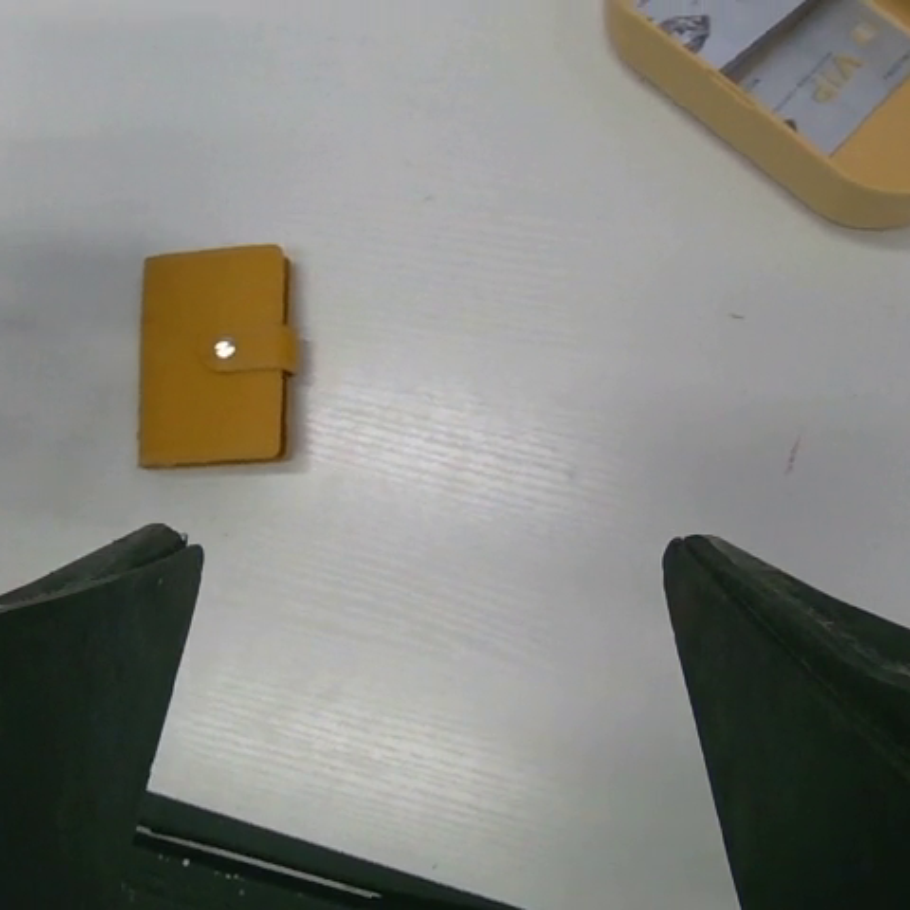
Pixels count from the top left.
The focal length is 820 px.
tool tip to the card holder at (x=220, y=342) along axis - 20.4 cm.
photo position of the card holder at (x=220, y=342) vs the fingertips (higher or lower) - Higher.
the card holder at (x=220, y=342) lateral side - Left.
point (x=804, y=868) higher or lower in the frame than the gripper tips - Lower.
